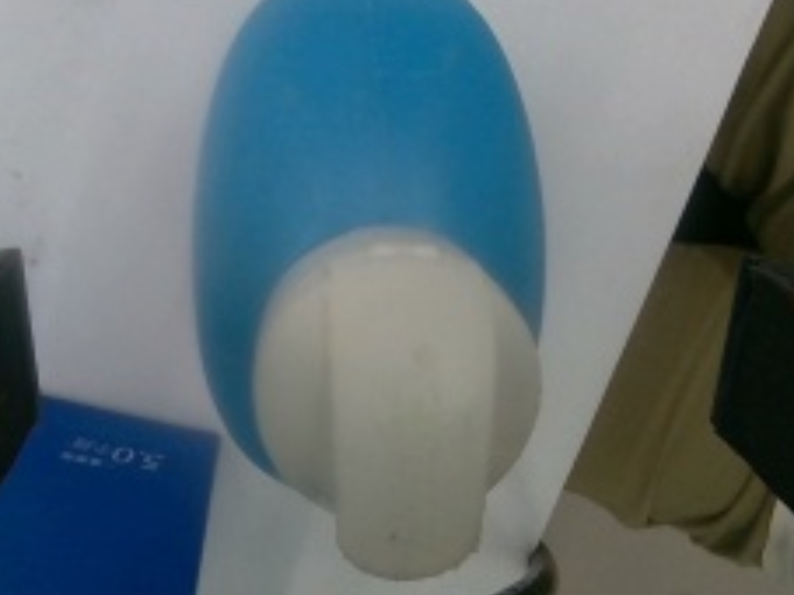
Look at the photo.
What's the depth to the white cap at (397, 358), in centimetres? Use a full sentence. Measured from the camera, the white cap at (397, 358) is 8 centimetres away.
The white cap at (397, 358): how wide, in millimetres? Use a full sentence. Edge to edge, the white cap at (397, 358) spans 31 millimetres.
